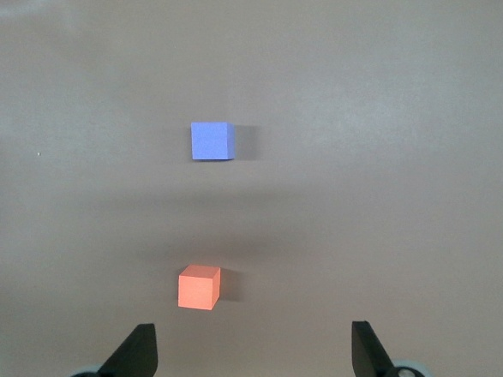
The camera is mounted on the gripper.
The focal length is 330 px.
(1) you're the gripper. is the blue block near (212, 137) less than 90 cm from your fingertips?
[A] Yes
[B] No
Solution: [A] Yes
(2) What side-to-side motion aligns the claw with the orange block near (199, 280)?
[A] right by 12 cm
[B] left by 12 cm
Solution: [B] left by 12 cm
(3) Would the orange block near (199, 280) remain out ahead of the end effector after it moves 20 cm forward?
[A] Yes
[B] No
Solution: [A] Yes
